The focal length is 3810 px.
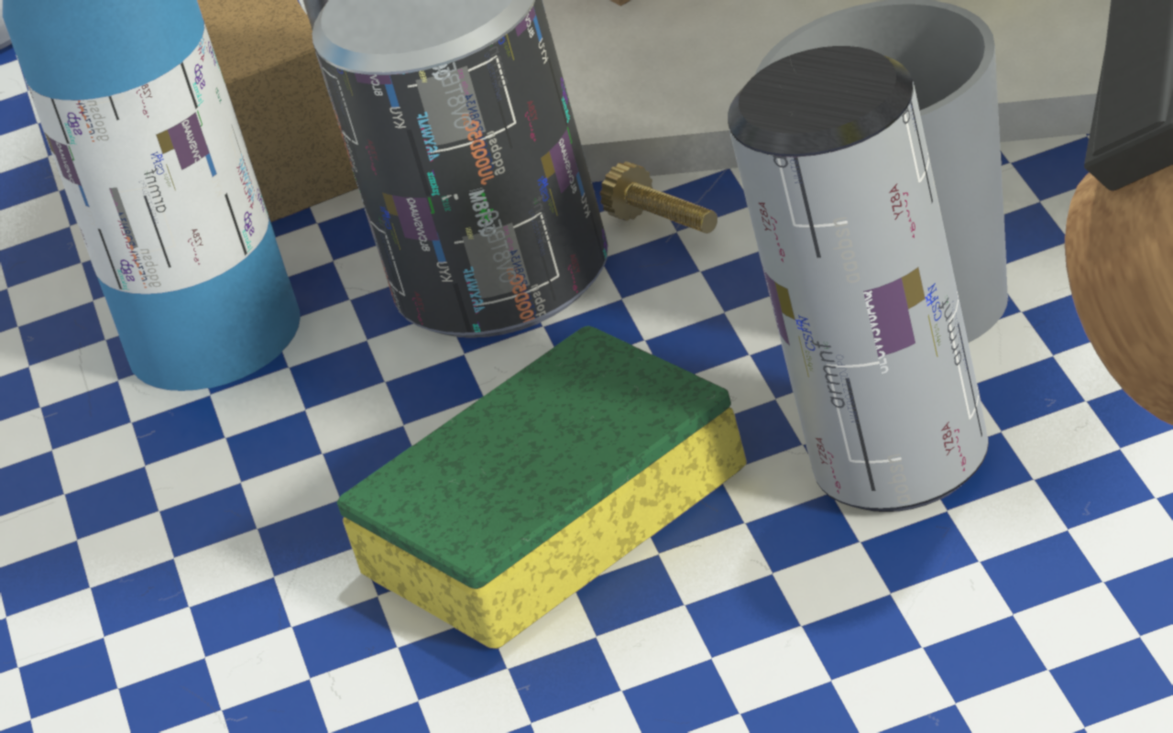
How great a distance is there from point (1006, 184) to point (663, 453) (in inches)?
7.39

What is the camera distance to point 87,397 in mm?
1272

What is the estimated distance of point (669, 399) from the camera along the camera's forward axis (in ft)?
3.746

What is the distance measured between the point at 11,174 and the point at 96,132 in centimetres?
21.1

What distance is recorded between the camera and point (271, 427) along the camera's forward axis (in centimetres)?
123.2

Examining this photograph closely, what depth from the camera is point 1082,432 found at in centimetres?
113.2

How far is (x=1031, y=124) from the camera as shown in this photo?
1264 mm

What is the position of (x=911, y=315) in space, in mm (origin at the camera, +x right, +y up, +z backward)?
(92, 14, -1080)

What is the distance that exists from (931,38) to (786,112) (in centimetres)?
13.4

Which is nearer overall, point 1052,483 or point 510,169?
point 1052,483

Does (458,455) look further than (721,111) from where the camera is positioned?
No

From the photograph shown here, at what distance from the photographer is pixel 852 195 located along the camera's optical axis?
1053mm

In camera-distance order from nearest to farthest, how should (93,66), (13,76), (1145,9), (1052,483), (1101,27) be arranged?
(1145,9), (1052,483), (93,66), (1101,27), (13,76)

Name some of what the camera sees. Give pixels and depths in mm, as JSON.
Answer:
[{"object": "can", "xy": [464, 158], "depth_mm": 1202}]

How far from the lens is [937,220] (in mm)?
1081

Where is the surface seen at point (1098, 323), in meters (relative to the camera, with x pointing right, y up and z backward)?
(0.078, 0.006, -0.579)

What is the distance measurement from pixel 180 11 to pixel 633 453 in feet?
0.693

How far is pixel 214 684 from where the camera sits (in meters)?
1.128
